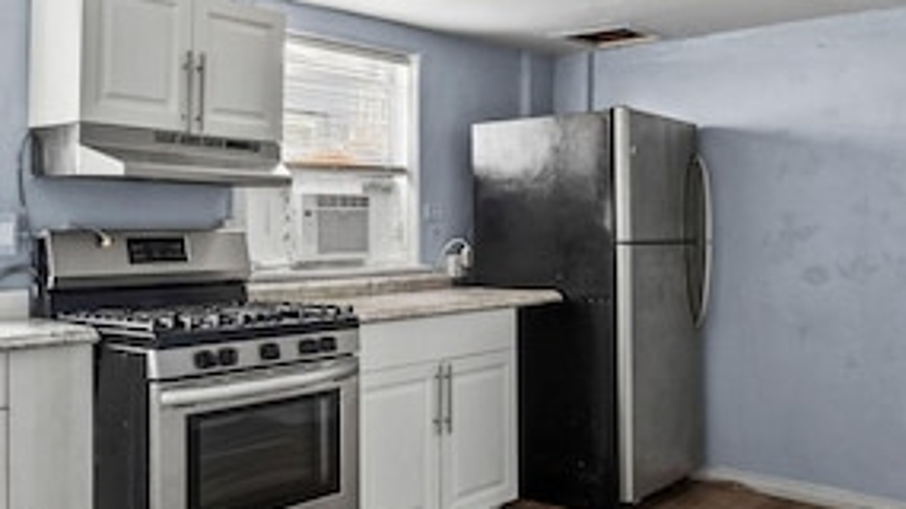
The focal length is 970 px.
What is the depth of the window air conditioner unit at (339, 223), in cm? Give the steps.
Edge pixels: (300, 227), (370, 227)
True span ≈ 30.3 cm
Apparent span = 370 - 300 = 70 px
Distance from the camera = focal length · true span / apparent span = 970 · 30.3 / 70 = 419.9 cm
